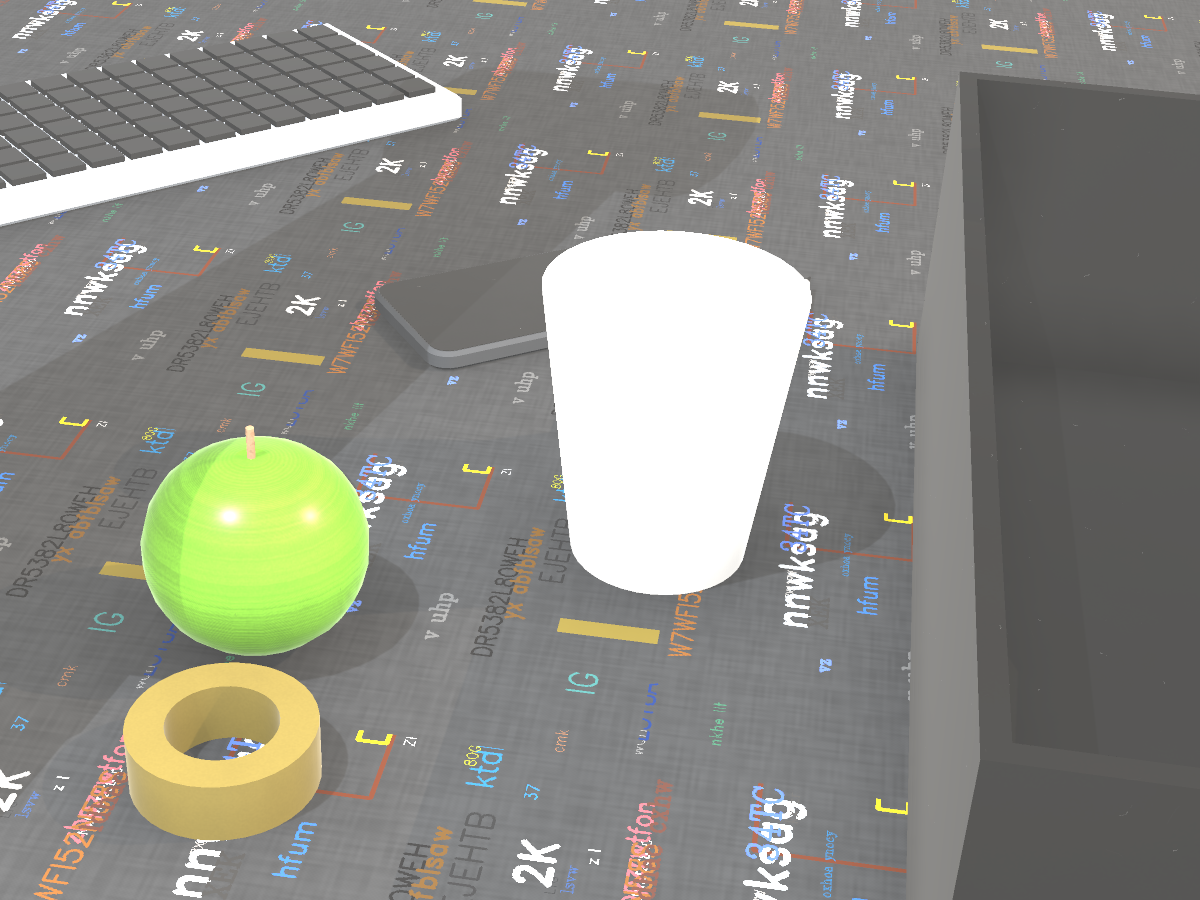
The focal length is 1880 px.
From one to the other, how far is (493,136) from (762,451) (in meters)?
0.40

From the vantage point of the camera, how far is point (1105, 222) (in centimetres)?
72.4

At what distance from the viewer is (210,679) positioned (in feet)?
1.77

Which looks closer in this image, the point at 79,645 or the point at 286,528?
the point at 286,528

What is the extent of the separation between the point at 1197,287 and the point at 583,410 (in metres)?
0.28

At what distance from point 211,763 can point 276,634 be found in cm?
5.6

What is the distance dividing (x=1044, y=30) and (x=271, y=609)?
2.457 ft

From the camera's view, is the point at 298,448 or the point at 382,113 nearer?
the point at 298,448

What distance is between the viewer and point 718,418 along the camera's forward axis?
22.58 inches

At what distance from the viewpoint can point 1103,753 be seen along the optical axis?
554mm

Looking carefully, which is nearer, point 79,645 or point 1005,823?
point 1005,823

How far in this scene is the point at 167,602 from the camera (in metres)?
0.56

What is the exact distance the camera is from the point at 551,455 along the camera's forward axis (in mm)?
688

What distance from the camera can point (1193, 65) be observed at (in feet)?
3.57

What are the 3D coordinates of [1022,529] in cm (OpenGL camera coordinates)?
(14.7, -2.8, -65.5)

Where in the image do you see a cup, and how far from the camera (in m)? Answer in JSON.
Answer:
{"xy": [668, 410], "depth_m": 0.569}

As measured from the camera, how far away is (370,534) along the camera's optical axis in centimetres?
63.9

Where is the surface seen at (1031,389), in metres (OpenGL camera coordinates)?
(0.170, 0.024, -0.742)
